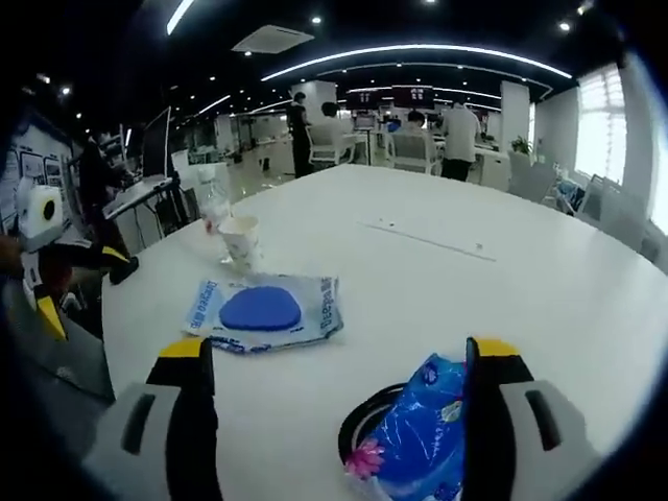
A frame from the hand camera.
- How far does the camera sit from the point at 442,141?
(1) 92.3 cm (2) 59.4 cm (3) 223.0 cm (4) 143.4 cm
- (3) 223.0 cm
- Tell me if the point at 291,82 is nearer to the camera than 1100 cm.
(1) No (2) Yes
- (2) Yes
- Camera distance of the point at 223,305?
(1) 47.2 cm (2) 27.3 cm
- (2) 27.3 cm
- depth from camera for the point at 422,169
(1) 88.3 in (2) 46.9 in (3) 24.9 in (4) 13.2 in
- (1) 88.3 in
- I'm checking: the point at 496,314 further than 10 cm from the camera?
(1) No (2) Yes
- (2) Yes
